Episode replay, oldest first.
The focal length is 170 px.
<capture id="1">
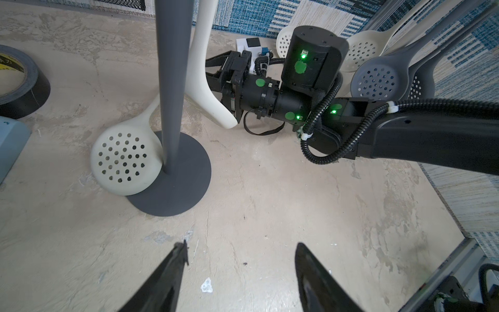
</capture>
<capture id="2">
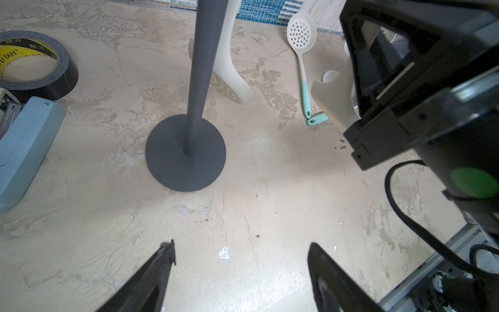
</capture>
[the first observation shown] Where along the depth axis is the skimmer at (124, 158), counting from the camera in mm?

244 mm

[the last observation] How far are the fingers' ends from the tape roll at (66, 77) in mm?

354 mm

